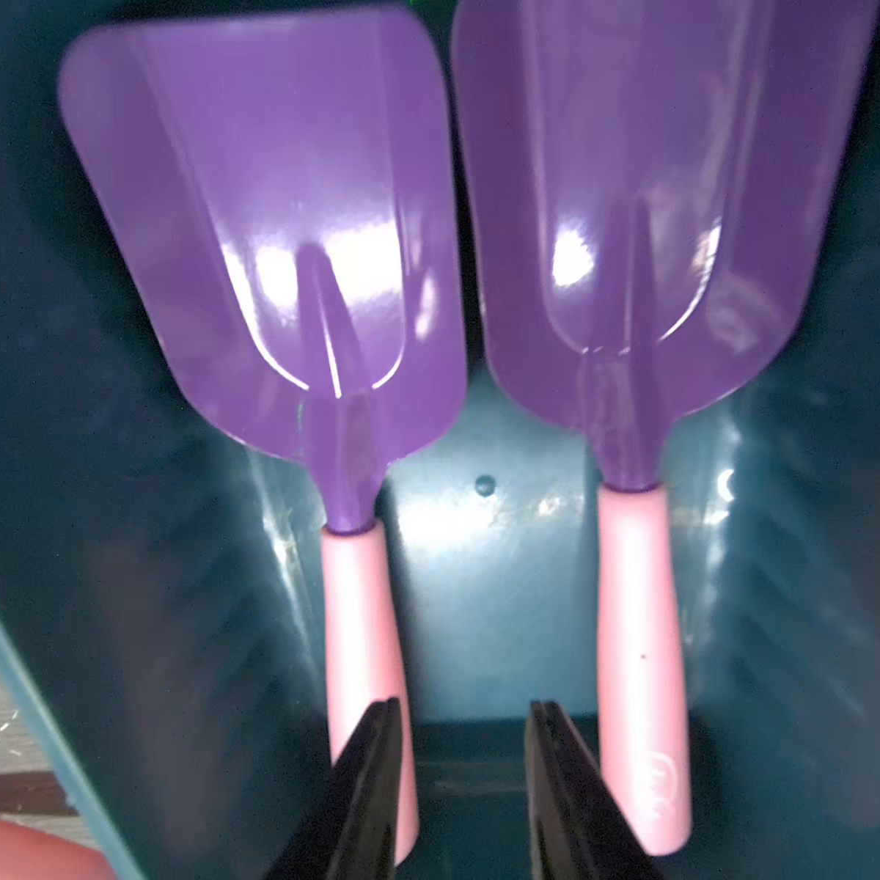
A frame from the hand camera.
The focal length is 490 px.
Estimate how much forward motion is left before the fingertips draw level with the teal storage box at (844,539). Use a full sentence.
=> Counting only the direction the gripper points, the teal storage box is ahead of the jaw tips by 29mm.
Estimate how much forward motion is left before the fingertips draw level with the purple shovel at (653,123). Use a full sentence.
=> Counting only the direction the gripper points, the purple shovel at (653,123) is ahead of the jaw tips by 39mm.
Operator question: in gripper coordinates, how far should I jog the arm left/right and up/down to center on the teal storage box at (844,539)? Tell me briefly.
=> Move the gripper 83mm to the right and 20mm up.
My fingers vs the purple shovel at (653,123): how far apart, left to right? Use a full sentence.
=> The horizontal offset in the image from the tool tip to the purple shovel at (653,123) is 31mm to the right.
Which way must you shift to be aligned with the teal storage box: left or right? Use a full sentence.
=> Relative to my fingers, the teal storage box is on my right.
